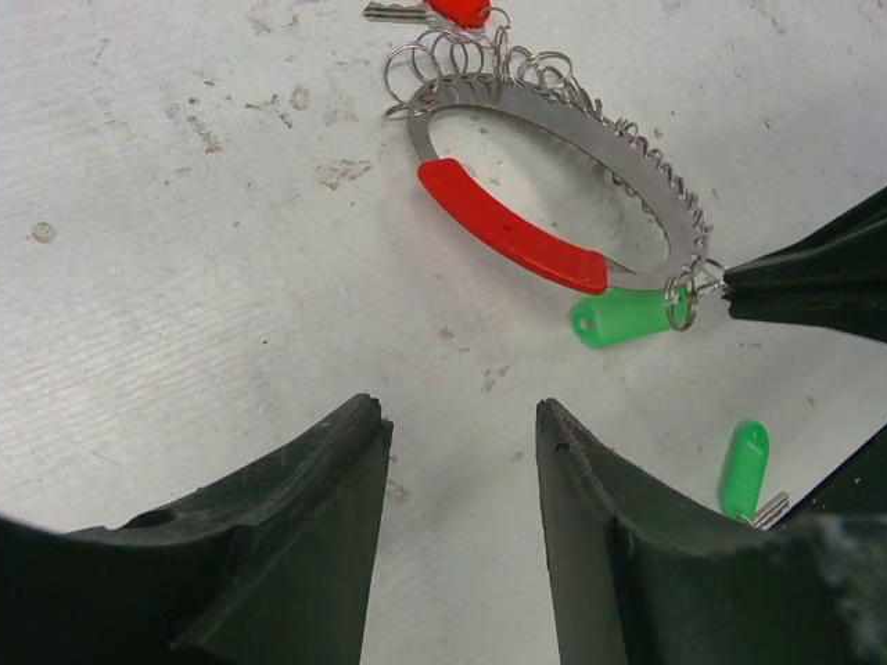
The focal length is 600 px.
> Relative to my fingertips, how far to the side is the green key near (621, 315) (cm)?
It's 7 cm to the right.
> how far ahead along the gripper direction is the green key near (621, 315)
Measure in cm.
Around 9 cm to go.
